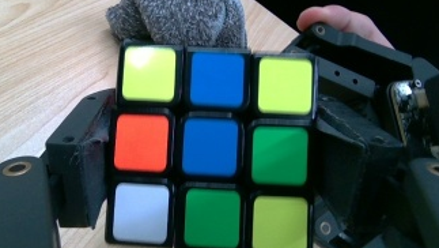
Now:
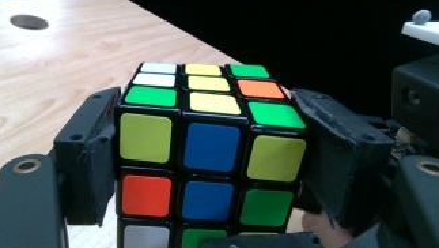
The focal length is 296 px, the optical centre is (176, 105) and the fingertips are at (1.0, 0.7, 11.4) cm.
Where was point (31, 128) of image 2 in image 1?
[6, 36]
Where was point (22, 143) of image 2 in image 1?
out of view
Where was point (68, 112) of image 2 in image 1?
[47, 19]
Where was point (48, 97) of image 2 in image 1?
[21, 0]
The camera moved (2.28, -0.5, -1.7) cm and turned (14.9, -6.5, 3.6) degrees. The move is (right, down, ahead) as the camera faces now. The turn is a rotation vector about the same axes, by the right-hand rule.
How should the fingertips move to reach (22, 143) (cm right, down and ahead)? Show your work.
Match in image 1: out of view, so can't triangulate
Depth by eye ≈ 24.0 cm
Right of the camera ≈ -12.6 cm
Down from the camera ≈ 3.2 cm
Offset = (right, down, depth) - fingertips = (-12.6, 3.2, 24.0) - (1.0, 0.7, 11.4) = (-13.6, 2.5, 12.6) cm
Would the fingertips close on that exact spot? no
